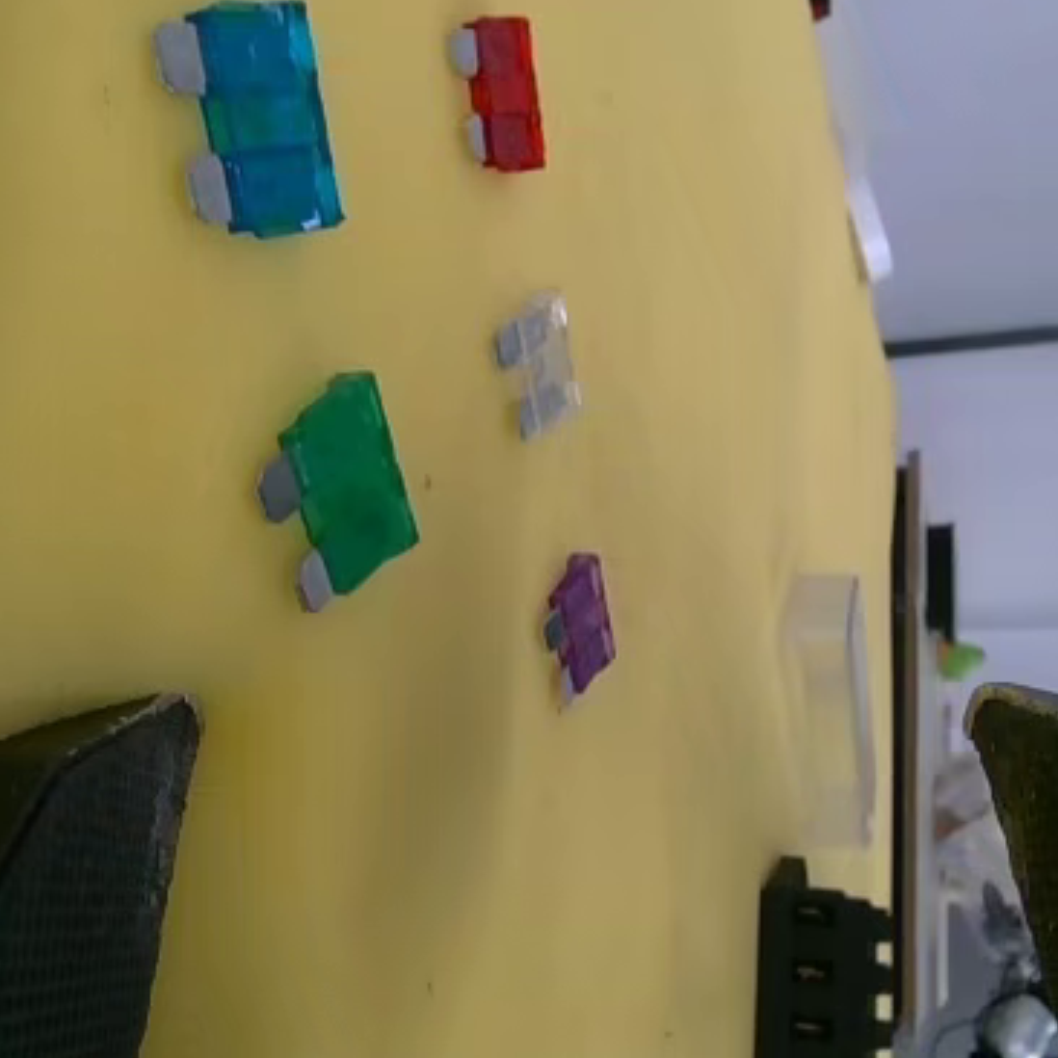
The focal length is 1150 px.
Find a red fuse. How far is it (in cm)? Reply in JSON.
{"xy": [489, 50], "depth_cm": 14.7}
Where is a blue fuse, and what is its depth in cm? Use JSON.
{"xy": [238, 56], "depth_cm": 9.7}
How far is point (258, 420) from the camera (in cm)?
10.5
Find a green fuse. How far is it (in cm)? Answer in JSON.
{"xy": [336, 475], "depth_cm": 11.1}
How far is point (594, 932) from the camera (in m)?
0.180
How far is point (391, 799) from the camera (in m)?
0.122
